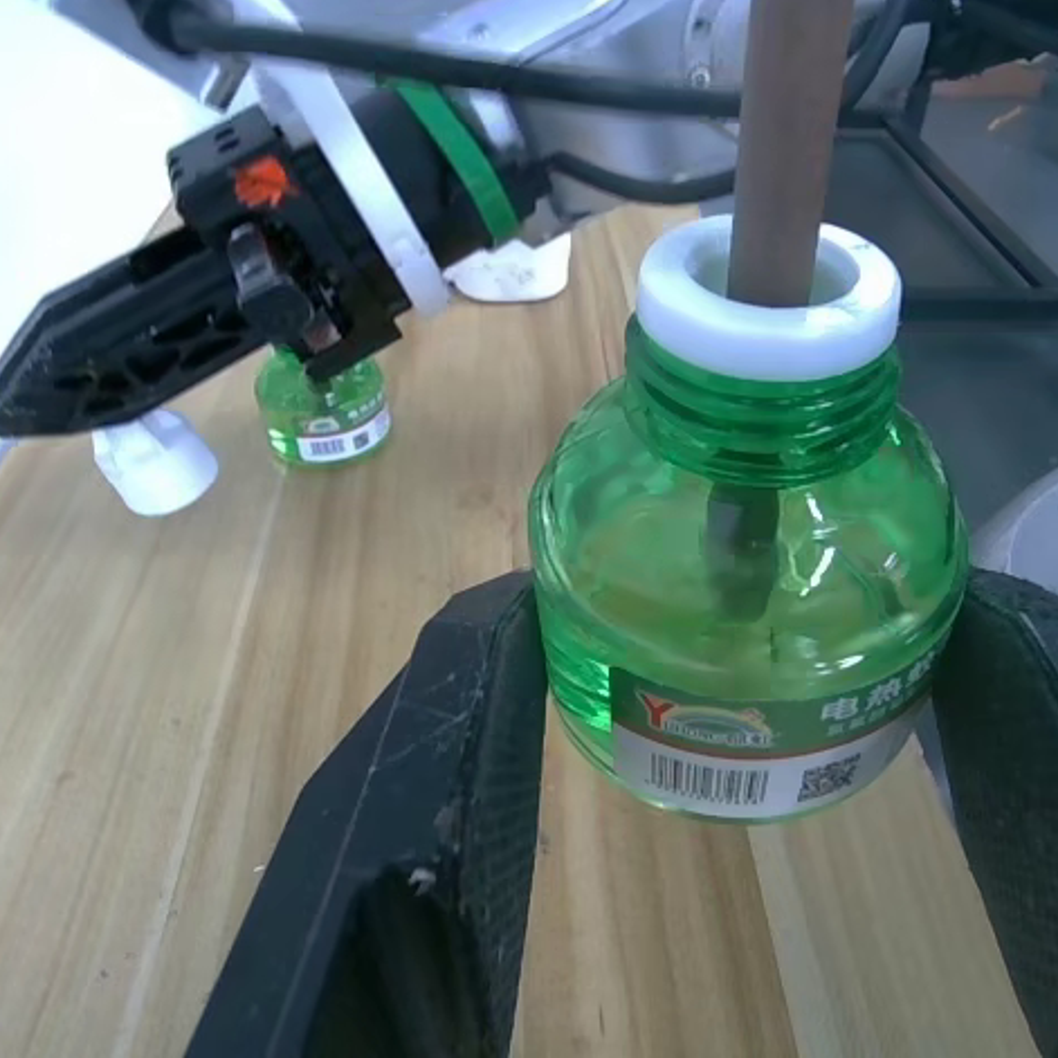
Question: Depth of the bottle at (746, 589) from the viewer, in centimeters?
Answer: Looks like 7.6 cm.

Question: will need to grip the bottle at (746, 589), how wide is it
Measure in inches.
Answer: 1.6 in, roughly.

